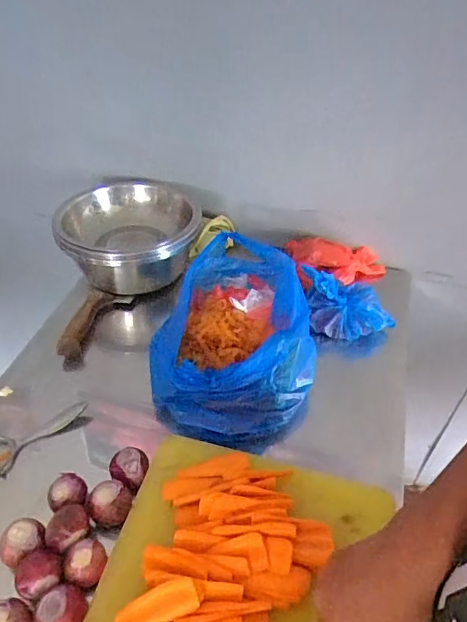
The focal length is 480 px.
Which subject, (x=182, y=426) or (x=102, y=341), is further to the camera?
(x=102, y=341)

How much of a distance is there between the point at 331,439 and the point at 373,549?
86.2 cm

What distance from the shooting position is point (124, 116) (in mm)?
757

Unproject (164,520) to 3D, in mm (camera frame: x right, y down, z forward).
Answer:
(-79, 241, 551)

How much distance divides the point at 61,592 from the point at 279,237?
0.731 metres

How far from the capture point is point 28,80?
30.75 inches

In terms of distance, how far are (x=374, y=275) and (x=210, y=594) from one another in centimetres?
62.5

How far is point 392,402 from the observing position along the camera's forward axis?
3.747 ft

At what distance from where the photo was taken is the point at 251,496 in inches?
21.33

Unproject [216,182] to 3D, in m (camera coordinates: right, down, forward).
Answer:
(-0.031, -0.237, 0.884)

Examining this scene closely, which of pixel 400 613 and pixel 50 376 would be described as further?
pixel 50 376

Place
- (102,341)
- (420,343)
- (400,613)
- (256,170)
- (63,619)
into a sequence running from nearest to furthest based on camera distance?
(400,613) → (63,619) → (256,170) → (102,341) → (420,343)

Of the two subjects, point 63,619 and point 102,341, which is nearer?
point 63,619

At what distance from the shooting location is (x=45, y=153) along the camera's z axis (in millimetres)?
941

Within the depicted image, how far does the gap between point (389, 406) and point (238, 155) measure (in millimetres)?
713

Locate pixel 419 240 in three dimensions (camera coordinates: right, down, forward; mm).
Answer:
(352, -133, 908)

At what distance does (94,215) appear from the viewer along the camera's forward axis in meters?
0.906

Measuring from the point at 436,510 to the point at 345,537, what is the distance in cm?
17.4

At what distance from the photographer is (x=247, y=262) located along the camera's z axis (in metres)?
0.788

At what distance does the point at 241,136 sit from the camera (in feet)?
2.323

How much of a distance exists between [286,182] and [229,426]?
0.425 metres

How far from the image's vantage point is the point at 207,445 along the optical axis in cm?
63.1

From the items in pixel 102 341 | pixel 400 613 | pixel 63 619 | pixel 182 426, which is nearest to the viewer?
pixel 400 613
